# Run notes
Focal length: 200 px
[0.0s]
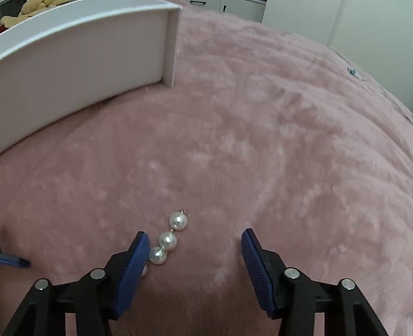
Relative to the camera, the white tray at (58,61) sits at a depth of 119 mm.
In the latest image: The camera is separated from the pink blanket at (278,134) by 193 mm.
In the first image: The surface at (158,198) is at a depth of 139 mm.
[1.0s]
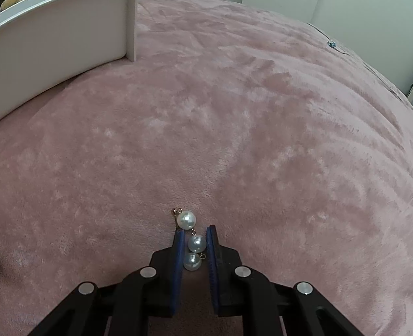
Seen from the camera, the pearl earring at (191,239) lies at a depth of 108 mm.
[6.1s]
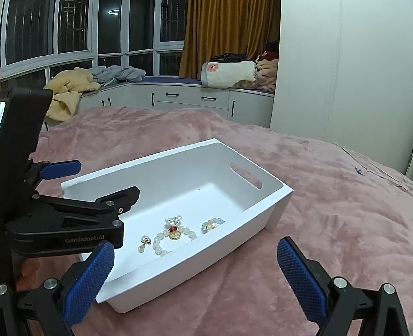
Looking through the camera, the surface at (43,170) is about 164 mm away.
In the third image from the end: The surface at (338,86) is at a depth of 293 mm.
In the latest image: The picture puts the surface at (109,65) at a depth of 2210 mm.
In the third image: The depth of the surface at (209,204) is 384 mm.
